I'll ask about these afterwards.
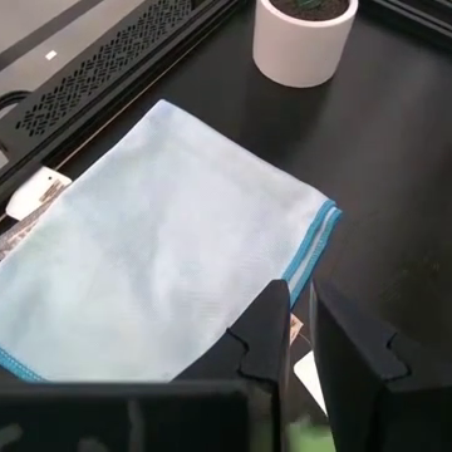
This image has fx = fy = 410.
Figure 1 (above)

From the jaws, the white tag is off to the left as seen in the photo.
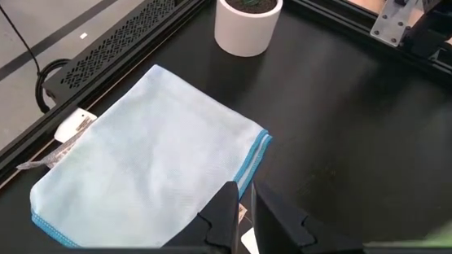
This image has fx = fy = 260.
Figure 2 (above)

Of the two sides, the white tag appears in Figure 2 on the left.
